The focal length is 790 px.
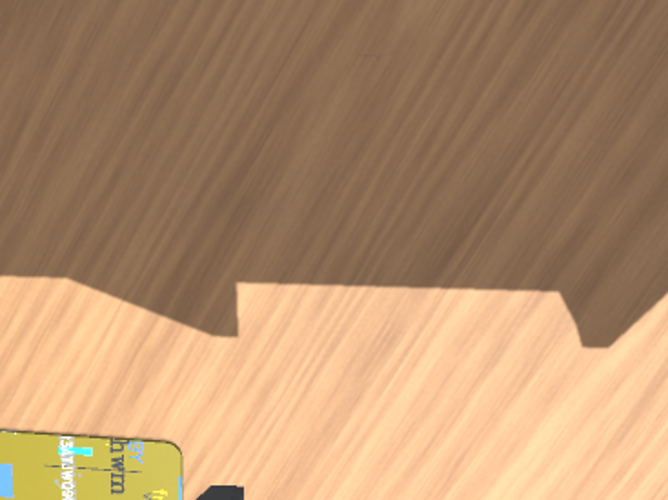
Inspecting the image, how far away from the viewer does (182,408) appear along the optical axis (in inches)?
6.22

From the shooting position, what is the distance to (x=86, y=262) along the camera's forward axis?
151mm

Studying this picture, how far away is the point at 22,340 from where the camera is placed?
15.7cm

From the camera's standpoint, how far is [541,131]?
136 mm

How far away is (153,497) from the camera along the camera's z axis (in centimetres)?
16.3

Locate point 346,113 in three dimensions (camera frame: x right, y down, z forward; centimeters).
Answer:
(0.2, -2.4, 13.8)

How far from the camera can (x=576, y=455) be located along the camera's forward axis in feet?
0.50

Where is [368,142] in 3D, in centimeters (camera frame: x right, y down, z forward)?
(0.6, -1.9, 13.9)

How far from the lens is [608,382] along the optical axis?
5.82 inches

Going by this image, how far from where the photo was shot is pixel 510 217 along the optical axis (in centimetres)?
14.1

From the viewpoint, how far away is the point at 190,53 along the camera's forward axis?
0.14 m

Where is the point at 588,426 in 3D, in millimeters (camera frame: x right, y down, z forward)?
(49, 33, 151)
